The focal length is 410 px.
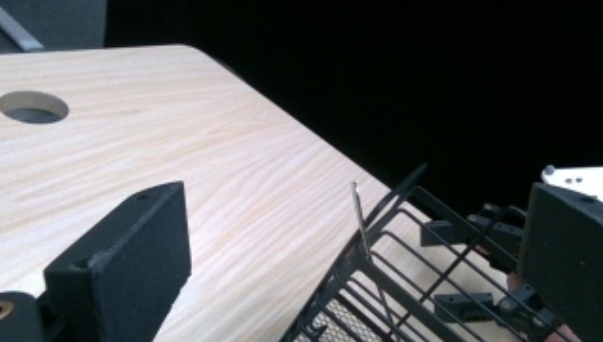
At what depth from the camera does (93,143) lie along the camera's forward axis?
1.122 ft

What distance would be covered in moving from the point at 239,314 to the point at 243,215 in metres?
0.094

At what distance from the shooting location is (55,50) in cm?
163.3

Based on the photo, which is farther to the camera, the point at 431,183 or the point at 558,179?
the point at 431,183

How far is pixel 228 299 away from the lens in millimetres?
274

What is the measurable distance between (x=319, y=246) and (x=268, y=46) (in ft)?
4.049

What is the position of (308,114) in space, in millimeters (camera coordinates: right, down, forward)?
(24, -195, 1439)

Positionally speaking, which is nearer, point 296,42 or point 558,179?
point 558,179

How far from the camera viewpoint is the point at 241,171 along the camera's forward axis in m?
0.388

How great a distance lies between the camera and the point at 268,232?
13.29 inches

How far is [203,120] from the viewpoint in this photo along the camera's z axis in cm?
43.2

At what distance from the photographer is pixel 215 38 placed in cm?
160.1

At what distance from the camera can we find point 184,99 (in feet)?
1.482

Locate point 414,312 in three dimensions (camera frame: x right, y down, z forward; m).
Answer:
(0.041, 0.052, 0.148)

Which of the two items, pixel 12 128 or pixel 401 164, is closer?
pixel 12 128

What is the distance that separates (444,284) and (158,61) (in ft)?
1.317

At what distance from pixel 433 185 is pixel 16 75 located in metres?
1.078

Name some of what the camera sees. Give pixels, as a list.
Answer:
- thin metal handle (359, 219)
